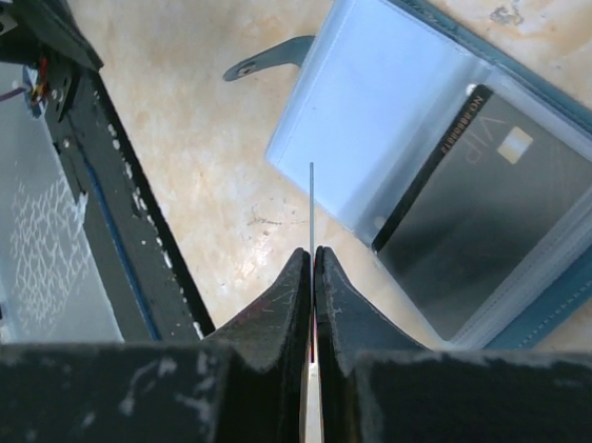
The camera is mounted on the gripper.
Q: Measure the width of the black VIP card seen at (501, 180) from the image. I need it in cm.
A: 5.1 centimeters.
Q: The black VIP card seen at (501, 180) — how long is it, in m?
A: 0.083 meters.
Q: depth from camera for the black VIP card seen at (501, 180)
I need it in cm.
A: 15.9 centimeters.
